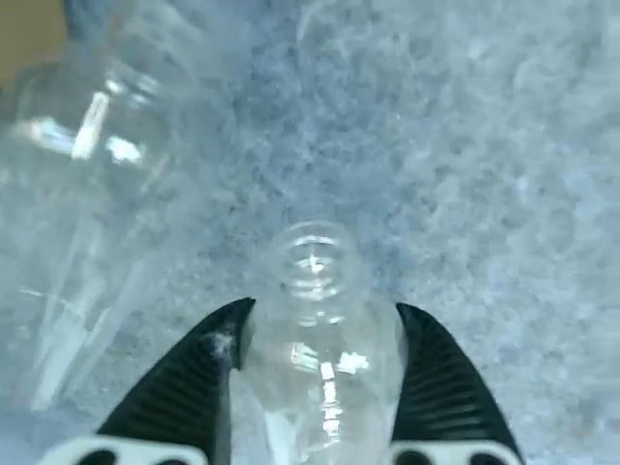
Operator: What's the 3D distance point (429, 385) to point (440, 230)?
Robot: 4.0 cm
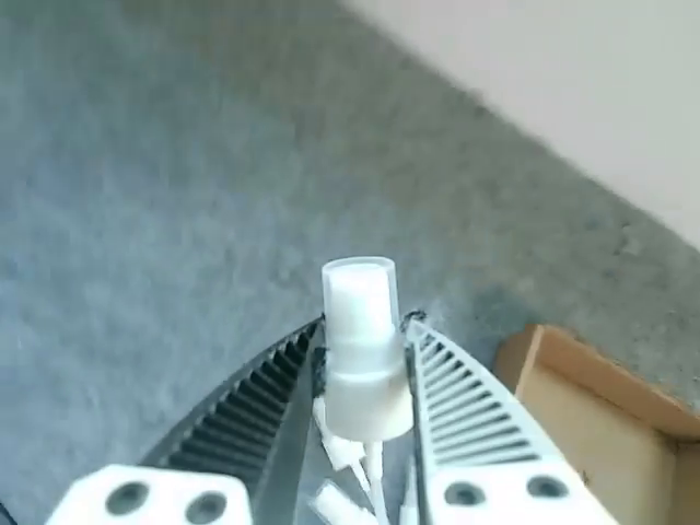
Operator: What's the 3D distance point (640, 269) to point (324, 210)?
Robot: 24.3 cm
